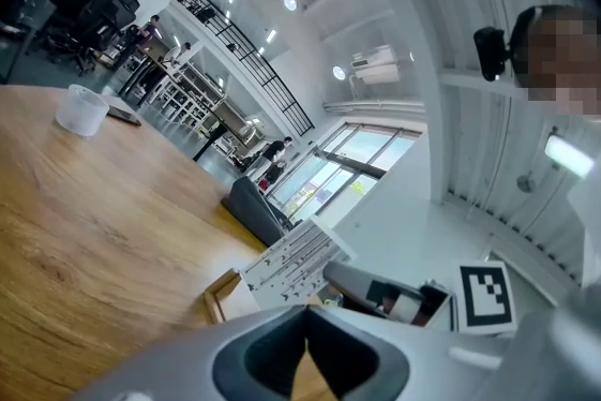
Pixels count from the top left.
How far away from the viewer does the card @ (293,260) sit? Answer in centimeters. 20.5 centimeters, roughly.
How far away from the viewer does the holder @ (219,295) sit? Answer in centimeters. 21.2 centimeters, roughly.
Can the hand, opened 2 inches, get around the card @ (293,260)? nope
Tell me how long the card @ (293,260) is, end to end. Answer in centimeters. Roughly 13.7 centimeters at its longest.
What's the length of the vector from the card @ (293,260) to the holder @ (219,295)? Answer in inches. 4.9 inches or so.
